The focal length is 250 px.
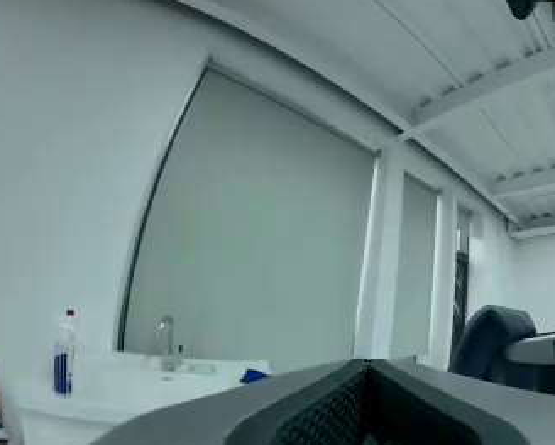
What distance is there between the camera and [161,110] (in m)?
1.354

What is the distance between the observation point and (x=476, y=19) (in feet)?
3.264

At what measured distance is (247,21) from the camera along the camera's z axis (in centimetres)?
140.2

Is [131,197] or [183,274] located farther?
[183,274]

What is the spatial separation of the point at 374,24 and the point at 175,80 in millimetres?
1250

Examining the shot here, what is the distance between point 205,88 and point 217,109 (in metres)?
0.162

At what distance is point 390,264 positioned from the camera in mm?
1828

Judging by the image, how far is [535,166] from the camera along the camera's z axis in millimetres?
1869

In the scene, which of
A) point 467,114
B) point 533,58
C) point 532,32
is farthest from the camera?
point 467,114

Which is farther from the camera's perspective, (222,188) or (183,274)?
(222,188)

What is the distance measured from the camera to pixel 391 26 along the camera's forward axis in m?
1.303

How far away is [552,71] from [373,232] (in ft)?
5.737

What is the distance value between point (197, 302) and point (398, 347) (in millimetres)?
1691

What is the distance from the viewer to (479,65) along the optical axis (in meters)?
1.260

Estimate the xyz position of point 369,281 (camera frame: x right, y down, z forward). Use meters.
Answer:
(0.687, 0.458, 1.826)

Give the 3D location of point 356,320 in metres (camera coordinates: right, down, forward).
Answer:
(0.576, 0.766, 1.821)

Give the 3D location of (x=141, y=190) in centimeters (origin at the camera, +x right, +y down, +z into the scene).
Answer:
(-66.6, -15.6, 125.9)

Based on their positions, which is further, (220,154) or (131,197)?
(220,154)

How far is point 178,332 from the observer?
1.359 m

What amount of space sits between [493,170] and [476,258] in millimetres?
1166

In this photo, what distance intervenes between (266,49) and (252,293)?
1605mm

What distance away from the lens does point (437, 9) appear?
1.066 m

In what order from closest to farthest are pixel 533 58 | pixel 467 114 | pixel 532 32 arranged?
pixel 532 32 → pixel 533 58 → pixel 467 114
